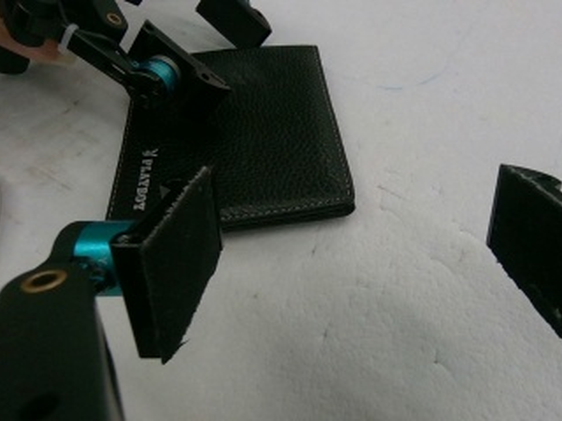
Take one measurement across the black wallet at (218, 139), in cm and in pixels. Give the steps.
Actual size ≈ 9.3 cm
Endpoints: (124, 146), (338, 132)
Size in the image = √((338 − 124)² + (146 − 132)²) = 214 px
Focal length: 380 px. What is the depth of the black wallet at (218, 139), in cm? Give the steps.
Depth = focal length × actual size / size in the image = 380 × 9.3 / 214 = 16.5 cm
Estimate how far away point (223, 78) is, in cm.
19.2
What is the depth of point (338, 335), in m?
0.130
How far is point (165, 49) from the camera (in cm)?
15.6
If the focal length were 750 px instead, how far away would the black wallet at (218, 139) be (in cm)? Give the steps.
Depth = focal length × actual size / size in the image = 750 × 9.3 / 214 = 32.6 cm
